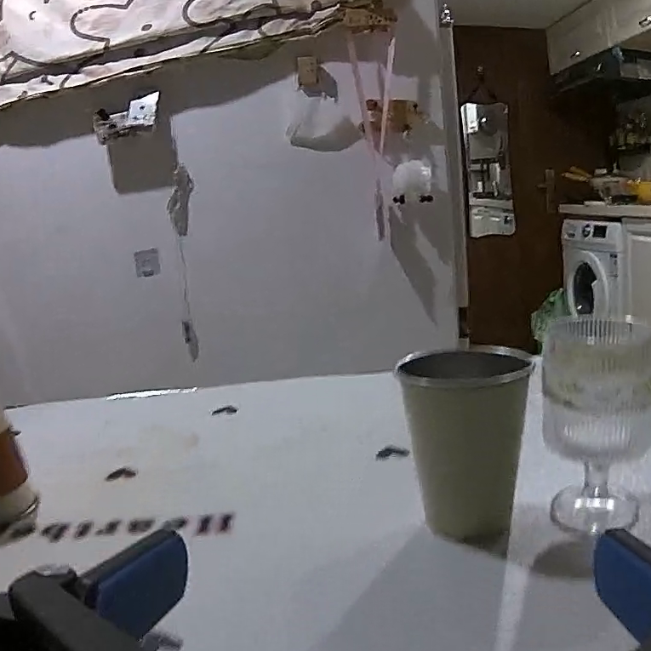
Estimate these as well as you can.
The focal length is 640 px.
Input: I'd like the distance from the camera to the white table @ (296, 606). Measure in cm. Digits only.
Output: 32.3
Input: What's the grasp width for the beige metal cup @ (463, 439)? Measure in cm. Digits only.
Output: 6.6
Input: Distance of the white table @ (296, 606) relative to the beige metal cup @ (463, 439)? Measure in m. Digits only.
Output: 0.132
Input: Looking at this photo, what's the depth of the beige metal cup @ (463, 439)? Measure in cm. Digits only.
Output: 35.8
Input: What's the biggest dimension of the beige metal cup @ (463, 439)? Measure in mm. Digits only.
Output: 120
